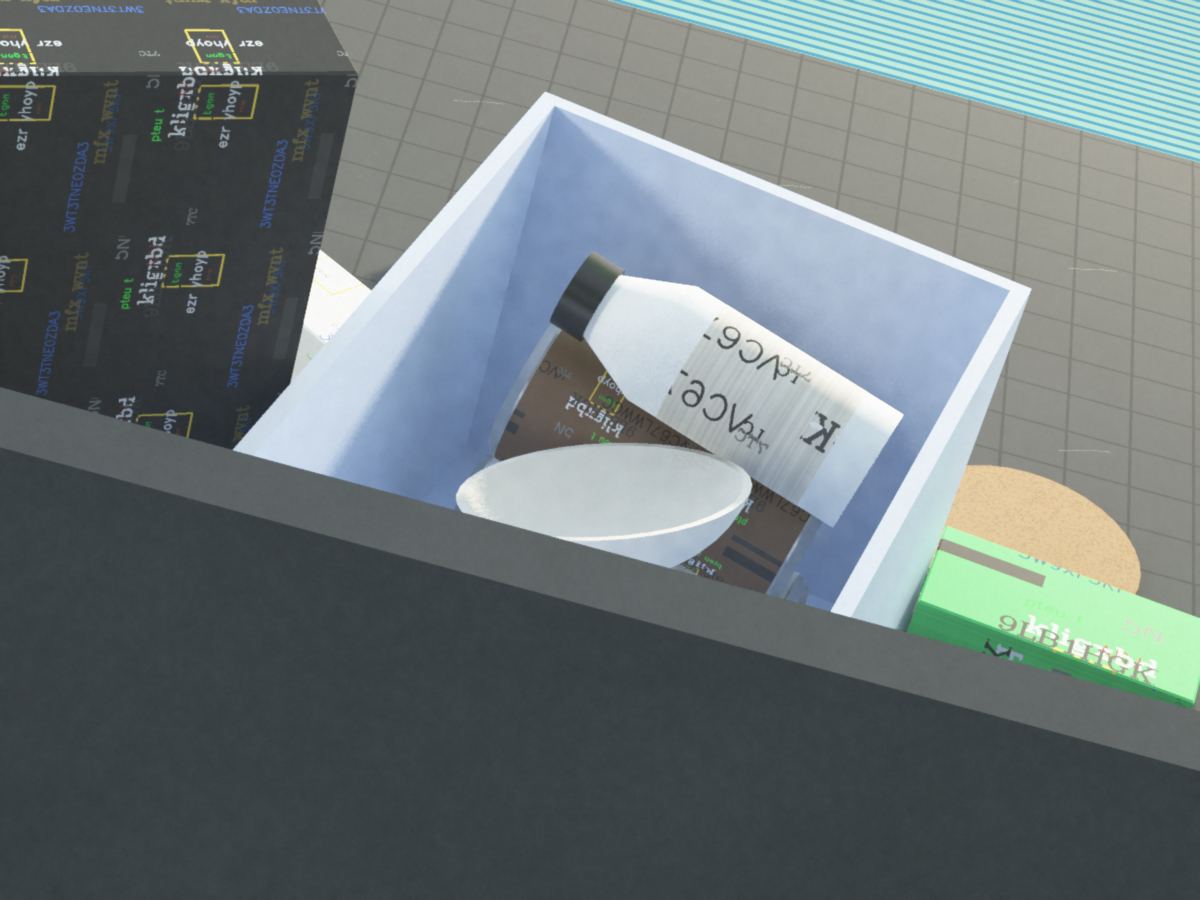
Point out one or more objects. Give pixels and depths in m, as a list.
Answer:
- bottle (729,385): 1.238 m

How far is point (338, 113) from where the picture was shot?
43.94 inches

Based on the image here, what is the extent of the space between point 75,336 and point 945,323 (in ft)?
1.174

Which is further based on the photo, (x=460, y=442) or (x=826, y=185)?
(x=826, y=185)

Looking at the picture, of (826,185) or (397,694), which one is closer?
(397,694)

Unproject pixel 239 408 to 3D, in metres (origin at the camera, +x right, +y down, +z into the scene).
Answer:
(-0.120, -0.014, 1.180)

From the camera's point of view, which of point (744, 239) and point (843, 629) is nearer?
point (843, 629)

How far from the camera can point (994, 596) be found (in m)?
1.374

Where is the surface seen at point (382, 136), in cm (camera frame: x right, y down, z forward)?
(-10.0, -14.4, 162.1)

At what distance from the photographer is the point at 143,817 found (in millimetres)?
796

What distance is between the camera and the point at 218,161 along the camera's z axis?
1.111 meters

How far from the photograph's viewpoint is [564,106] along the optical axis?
4.418ft

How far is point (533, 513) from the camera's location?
49.58 inches

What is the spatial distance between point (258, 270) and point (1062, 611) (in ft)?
1.280

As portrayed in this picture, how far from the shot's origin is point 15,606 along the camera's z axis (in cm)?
76.6

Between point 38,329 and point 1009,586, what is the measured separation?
0.432 m

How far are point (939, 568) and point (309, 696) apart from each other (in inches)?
25.25

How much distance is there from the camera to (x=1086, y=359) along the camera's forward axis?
1.608 metres
